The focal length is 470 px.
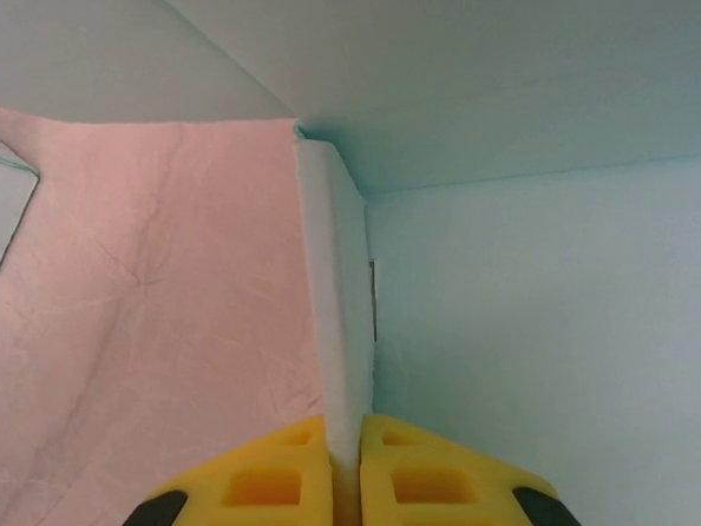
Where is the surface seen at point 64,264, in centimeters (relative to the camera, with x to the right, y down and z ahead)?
(-10.1, 0.1, 16.1)

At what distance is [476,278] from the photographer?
0.334ft

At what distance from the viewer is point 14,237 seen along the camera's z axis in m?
0.172

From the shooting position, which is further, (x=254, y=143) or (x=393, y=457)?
(x=254, y=143)

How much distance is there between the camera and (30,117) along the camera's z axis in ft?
0.585

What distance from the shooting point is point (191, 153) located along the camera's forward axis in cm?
14.5

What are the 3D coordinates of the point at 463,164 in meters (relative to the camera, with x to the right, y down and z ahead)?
(0.023, -0.020, 0.095)

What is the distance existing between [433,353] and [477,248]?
25 mm

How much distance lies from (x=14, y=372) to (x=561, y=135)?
0.188m

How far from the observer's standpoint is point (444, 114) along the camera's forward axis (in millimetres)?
75

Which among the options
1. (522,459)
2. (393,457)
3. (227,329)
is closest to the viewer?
(393,457)

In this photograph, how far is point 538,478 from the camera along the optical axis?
66 millimetres

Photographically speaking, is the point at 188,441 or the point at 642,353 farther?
the point at 188,441

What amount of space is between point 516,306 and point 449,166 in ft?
0.107

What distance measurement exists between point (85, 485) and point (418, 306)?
0.123 m

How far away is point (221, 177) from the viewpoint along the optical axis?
140 millimetres

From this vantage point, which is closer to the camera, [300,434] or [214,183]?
[300,434]

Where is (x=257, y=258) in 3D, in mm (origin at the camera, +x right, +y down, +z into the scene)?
(-26, -1, 131)

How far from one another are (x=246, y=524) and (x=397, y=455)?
2.5cm

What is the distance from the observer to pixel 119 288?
149mm

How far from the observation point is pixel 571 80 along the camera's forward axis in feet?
0.218

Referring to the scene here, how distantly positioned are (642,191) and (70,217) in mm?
173

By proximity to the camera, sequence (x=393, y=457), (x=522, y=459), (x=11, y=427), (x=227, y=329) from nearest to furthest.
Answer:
1. (x=393, y=457)
2. (x=522, y=459)
3. (x=227, y=329)
4. (x=11, y=427)
